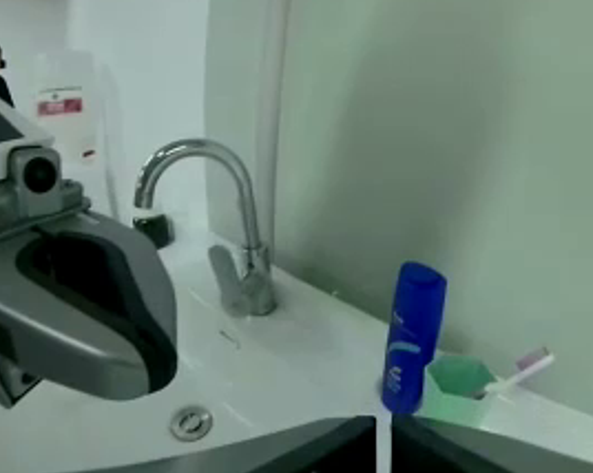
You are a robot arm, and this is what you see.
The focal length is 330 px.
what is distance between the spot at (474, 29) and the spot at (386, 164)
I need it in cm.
About 24.2cm apart.

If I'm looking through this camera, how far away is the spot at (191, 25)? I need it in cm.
Somewhere near 61.5cm.

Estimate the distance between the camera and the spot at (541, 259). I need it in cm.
Maybe 35.5cm.

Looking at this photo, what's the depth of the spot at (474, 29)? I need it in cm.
Somewhere near 36.1cm.

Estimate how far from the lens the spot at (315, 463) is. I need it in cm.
7.4cm or so.

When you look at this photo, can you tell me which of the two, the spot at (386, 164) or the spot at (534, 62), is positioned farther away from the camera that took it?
The spot at (386, 164) is the more distant one.

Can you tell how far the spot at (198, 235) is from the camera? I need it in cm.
73.6cm.

